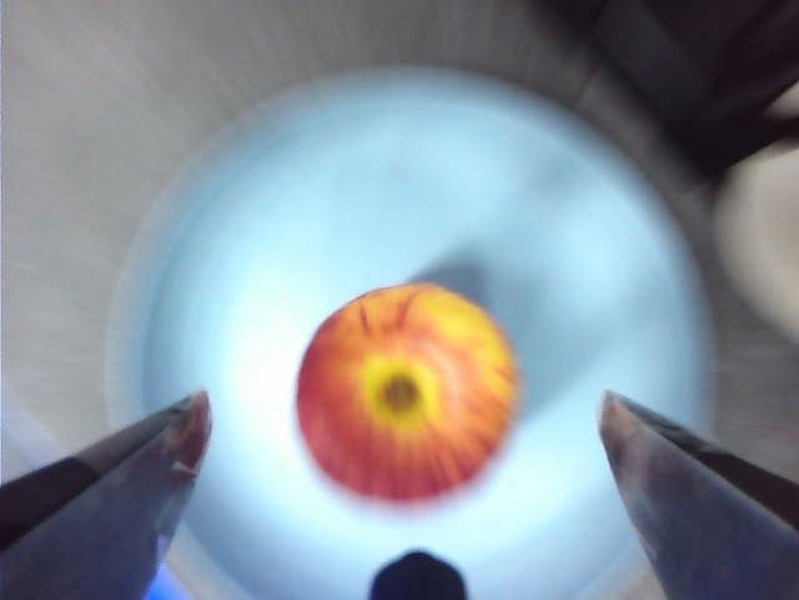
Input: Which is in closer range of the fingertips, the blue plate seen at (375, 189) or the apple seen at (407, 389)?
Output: The apple.
